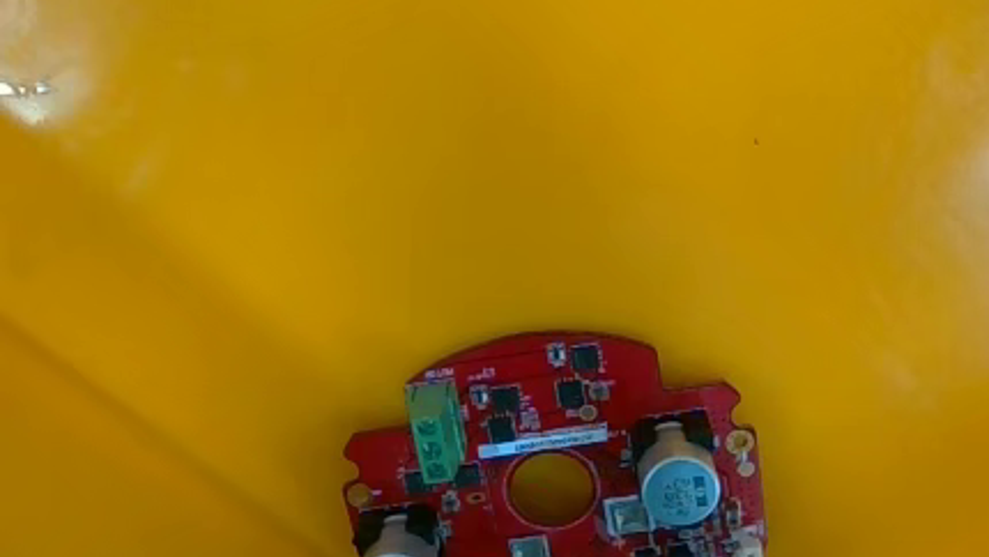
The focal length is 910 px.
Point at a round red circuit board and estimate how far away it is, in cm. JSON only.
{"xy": [555, 500], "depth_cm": 20.2}
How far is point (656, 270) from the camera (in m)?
0.183
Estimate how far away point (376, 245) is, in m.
0.179
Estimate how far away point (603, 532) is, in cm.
20.1
